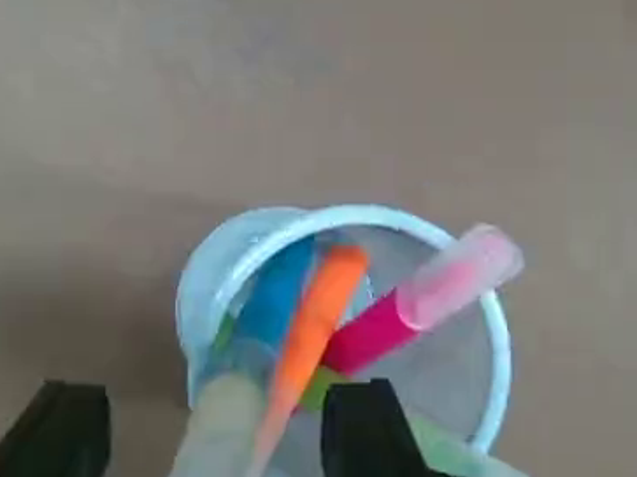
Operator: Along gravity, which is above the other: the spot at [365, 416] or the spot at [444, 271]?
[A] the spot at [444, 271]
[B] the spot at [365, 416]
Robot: B
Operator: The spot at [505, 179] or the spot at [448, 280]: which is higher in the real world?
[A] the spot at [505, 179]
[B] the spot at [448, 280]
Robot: B
